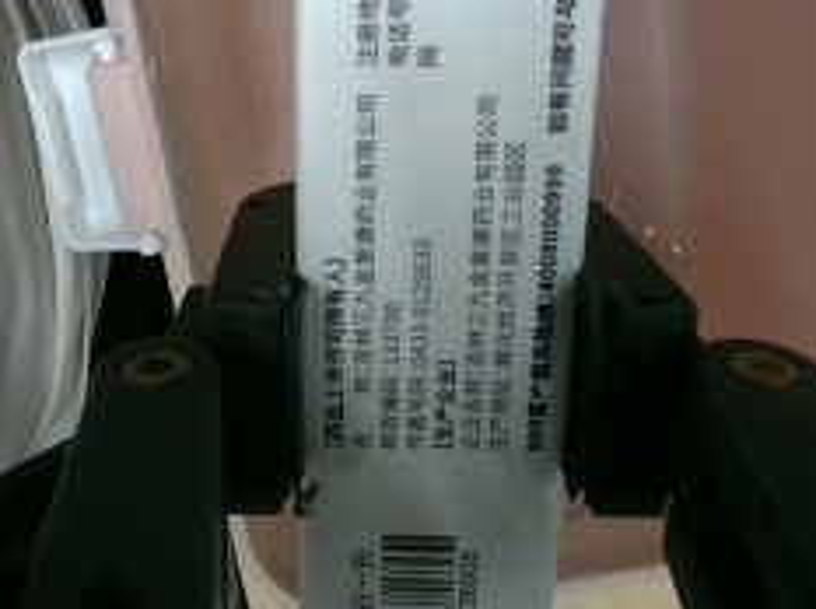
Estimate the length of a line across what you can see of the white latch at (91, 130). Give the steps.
Actual size ~ 4.5 cm
Edge pixels: (72, 37), (117, 249)
Size in pixels = sqrt((117 - 72)**2 + (249 - 37)**2) = 217 px
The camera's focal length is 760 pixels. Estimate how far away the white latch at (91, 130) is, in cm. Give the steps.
Depth = focal length * actual size / size in pixels = 760 * 4.5 / 217 = 15.8 cm
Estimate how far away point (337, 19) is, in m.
0.071
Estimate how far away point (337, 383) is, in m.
0.078
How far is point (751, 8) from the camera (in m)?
0.210
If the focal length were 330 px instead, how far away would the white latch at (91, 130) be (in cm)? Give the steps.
Depth = focal length * actual size / size in pixels = 330 * 4.5 / 217 = 6.8 cm
